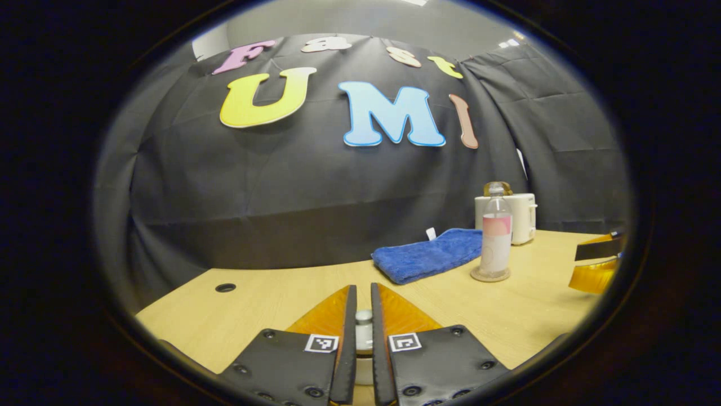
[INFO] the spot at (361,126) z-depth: 21 inches
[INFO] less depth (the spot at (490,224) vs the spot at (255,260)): The spot at (490,224)
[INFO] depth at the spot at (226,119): 16 inches
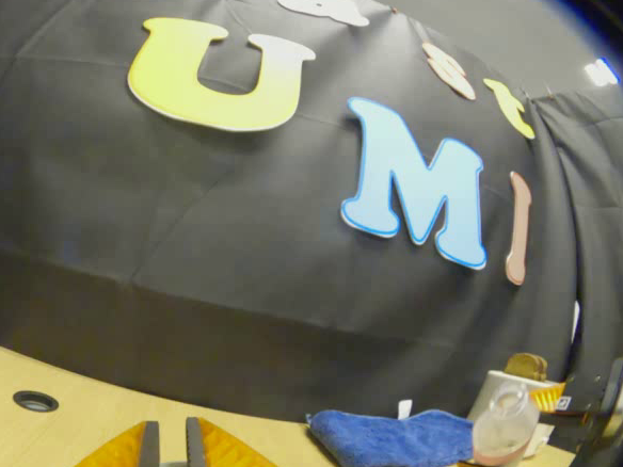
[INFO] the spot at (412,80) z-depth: 31 inches
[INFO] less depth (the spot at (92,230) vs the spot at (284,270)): The spot at (92,230)
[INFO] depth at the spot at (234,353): 19 inches
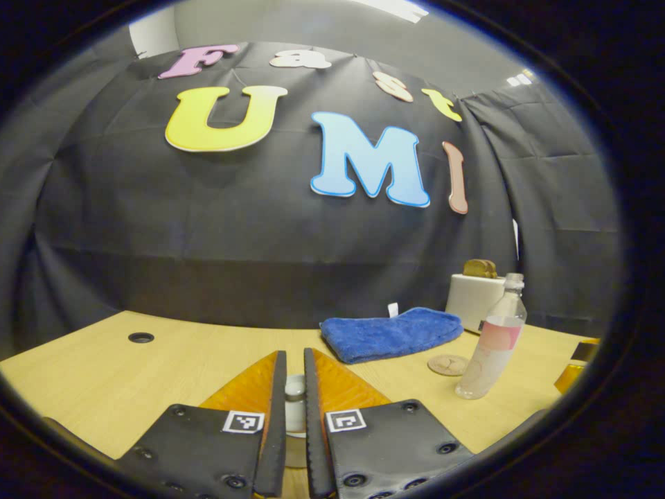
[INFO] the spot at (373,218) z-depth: 23 inches
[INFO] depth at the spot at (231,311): 19 inches
